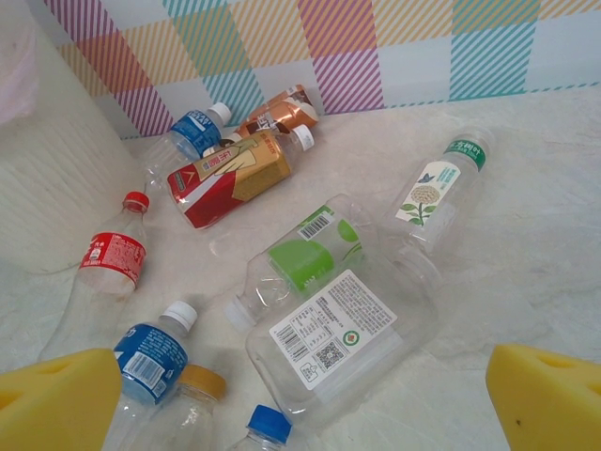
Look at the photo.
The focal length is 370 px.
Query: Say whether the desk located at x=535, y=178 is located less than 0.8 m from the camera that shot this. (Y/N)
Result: Y
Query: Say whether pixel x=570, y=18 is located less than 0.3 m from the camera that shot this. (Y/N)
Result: N
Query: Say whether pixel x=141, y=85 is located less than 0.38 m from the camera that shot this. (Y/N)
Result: N
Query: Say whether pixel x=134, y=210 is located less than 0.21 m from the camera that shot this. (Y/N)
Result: N
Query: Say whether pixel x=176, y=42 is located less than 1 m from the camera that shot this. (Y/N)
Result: Y
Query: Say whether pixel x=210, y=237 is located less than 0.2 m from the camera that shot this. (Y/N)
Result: N
